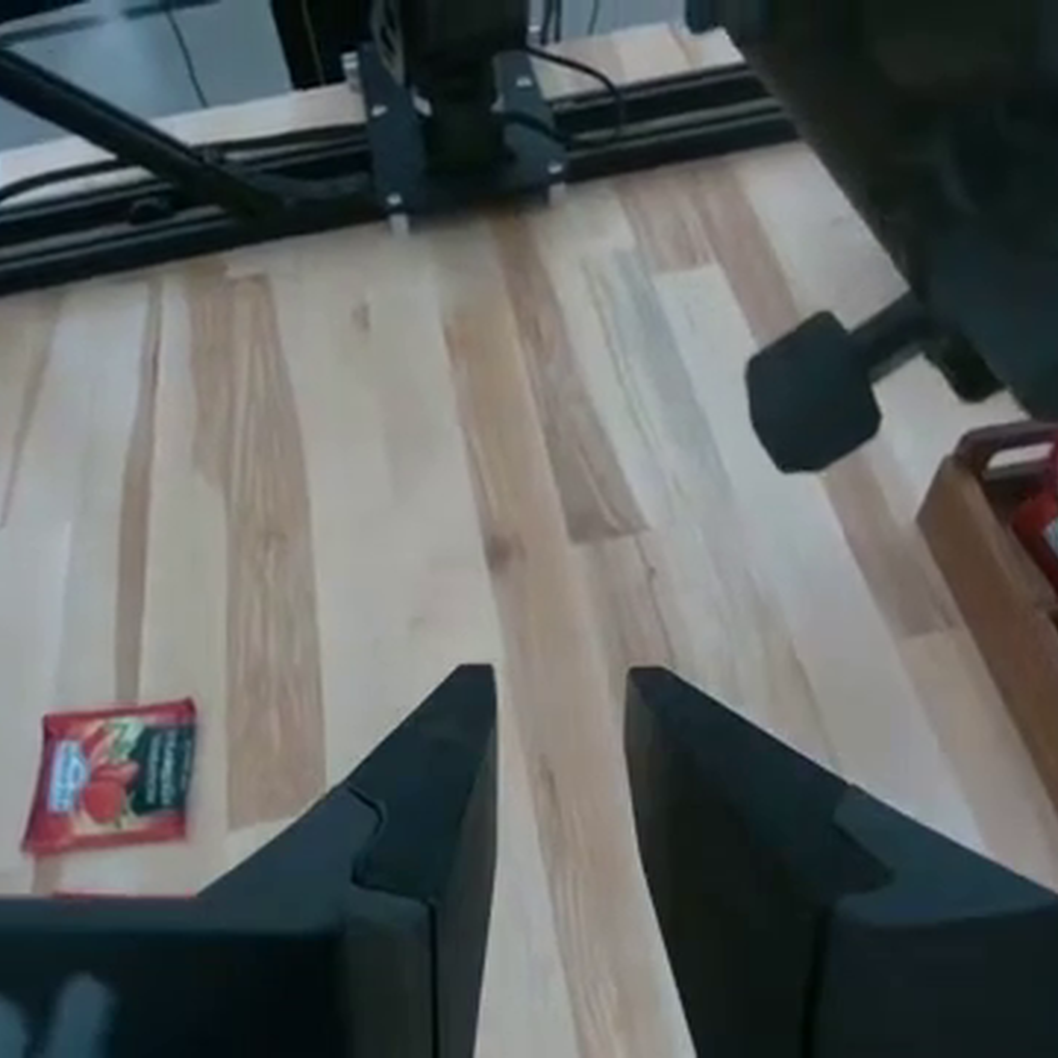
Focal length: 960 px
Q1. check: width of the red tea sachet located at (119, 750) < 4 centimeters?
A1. No.

